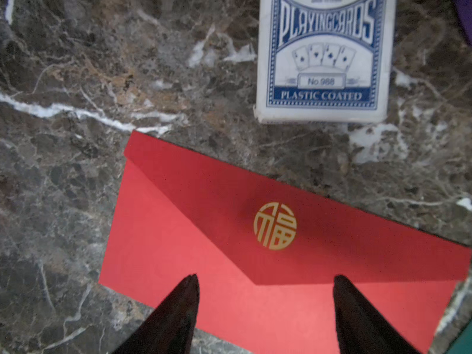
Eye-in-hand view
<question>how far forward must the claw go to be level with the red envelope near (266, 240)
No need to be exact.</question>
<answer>About 1 in</answer>
